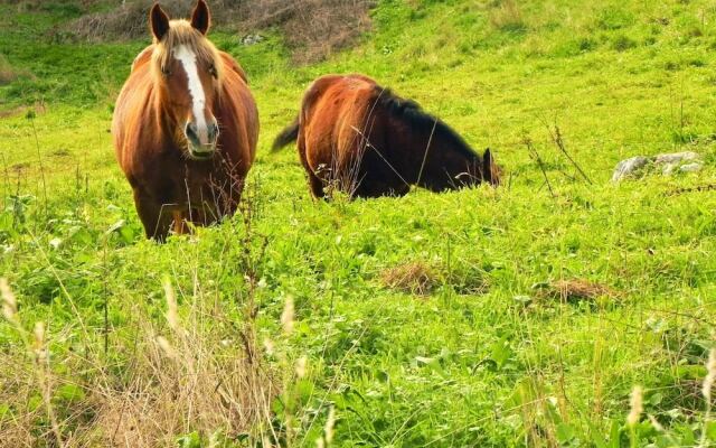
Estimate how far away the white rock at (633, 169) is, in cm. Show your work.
Opposite edges: (612, 174), (650, 160)
Actual size ≈ 40.4 cm
Size in the image = sqrt((650 - 612)^2 + (174 - 160)^2) = 40 px
Focal length ≈ 1750 px
Distance from the camera = focal length * actual size / size in the image = 1750 * 40.4 / 40 = 1767.5 cm
